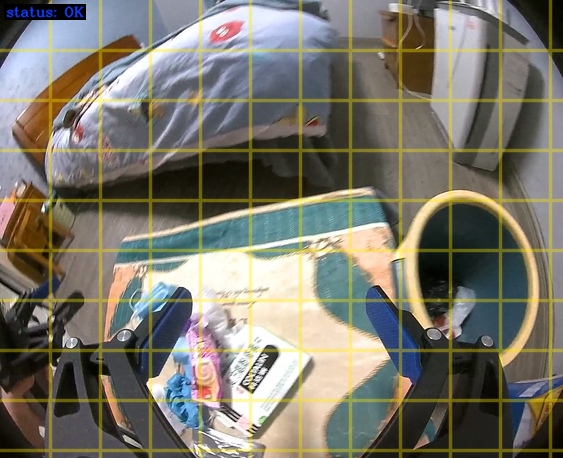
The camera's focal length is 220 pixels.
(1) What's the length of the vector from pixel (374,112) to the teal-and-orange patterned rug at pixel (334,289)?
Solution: Approximately 35.5 inches.
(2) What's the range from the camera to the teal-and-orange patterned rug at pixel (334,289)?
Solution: Looks like 9.9 inches.
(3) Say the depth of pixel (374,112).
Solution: Estimated at 31.9 inches.
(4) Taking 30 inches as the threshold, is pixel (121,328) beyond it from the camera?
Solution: No.
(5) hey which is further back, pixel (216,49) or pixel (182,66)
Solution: I think pixel (182,66).
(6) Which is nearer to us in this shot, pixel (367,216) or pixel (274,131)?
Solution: Pixel (367,216) is closer.
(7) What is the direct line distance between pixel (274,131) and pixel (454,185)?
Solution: I'd say 24.3 inches.
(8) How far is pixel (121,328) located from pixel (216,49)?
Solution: Looks like 21.8 inches.
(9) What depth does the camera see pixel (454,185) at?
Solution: Its depth is about 21.0 inches.
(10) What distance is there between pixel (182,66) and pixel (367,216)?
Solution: 19.3 inches or so.
